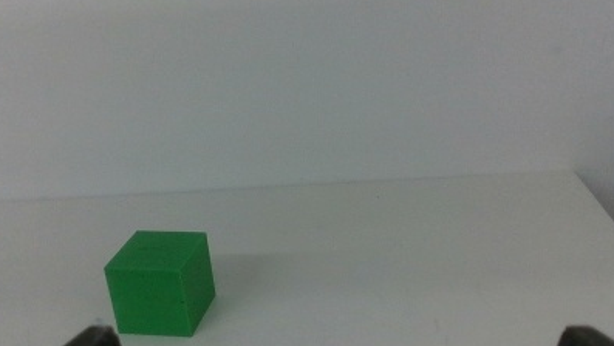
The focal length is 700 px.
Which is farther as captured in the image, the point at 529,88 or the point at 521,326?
the point at 529,88

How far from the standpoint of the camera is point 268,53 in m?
0.611

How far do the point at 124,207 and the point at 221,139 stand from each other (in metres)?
0.107

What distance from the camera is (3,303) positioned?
1.599 ft

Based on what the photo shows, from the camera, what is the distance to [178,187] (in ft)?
2.155

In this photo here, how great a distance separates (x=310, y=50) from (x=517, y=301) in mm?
277

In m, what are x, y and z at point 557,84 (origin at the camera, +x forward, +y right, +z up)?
(0.617, 0.219, 0.077)

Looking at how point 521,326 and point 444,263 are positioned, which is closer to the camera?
point 521,326

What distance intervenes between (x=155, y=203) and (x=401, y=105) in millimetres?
237

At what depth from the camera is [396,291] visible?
0.481 meters

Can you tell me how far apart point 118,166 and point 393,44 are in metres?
0.276

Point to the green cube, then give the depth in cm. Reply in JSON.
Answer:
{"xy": [161, 283], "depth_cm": 44.2}

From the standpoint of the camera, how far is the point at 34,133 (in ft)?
2.097

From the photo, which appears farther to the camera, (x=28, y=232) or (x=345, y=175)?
(x=345, y=175)

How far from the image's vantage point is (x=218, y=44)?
0.607 m

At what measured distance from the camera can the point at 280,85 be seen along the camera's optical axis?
0.623m

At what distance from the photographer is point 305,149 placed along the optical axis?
0.649 metres

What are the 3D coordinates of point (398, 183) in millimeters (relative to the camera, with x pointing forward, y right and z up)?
(636, 83, -9)
